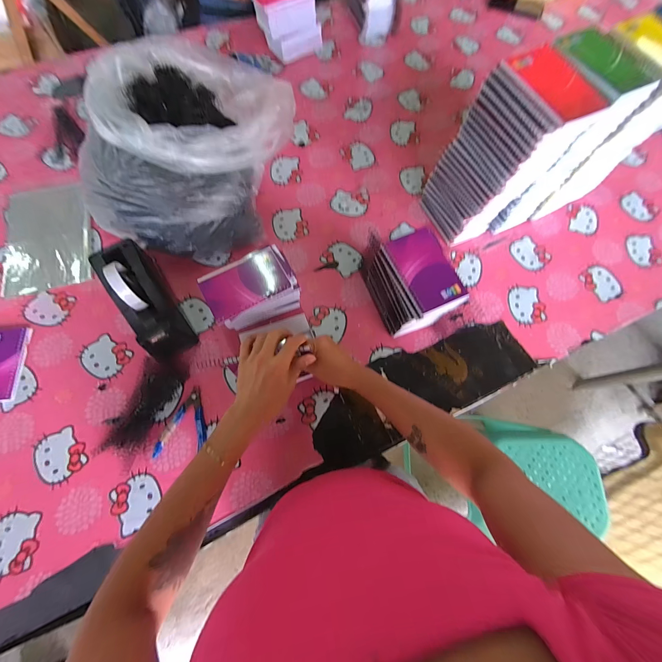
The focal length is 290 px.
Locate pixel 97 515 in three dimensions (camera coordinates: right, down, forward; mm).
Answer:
(-368, 291, 462)

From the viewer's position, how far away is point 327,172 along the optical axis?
2.313 feet

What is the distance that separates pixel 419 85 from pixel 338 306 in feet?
2.369

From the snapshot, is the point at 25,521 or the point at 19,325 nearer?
the point at 25,521

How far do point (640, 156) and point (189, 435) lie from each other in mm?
1231

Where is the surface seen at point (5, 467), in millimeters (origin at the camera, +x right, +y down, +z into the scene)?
(-536, 225, 484)

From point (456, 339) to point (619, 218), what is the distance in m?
0.528

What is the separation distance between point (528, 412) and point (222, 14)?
6.622 feet

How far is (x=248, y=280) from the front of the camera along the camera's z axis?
1.566 feet

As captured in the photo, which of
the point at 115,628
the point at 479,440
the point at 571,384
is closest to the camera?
the point at 115,628

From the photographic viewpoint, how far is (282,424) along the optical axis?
0.511m

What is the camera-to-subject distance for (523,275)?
632mm

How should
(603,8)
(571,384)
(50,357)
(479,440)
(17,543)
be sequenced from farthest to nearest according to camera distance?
1. (571,384)
2. (603,8)
3. (50,357)
4. (17,543)
5. (479,440)

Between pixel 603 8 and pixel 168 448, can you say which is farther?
pixel 603 8

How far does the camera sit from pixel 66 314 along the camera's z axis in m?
0.571

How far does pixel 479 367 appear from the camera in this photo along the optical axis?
0.559m

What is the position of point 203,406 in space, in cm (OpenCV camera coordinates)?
(-22.4, 13.2, 51.5)

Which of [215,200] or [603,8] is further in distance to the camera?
[603,8]

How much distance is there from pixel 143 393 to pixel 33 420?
193 millimetres

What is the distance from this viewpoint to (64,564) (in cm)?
44.2

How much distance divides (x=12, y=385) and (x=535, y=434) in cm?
118.8

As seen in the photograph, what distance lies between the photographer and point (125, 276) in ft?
1.550

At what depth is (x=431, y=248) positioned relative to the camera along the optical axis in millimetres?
460
